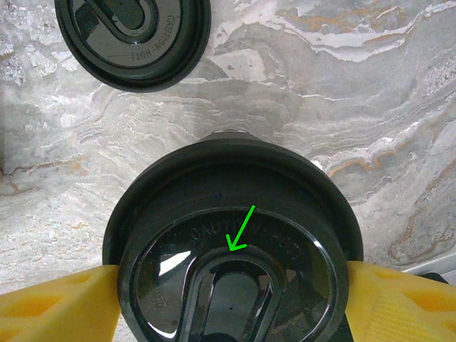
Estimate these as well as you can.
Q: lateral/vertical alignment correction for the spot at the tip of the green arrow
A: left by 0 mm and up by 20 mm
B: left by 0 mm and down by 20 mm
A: A
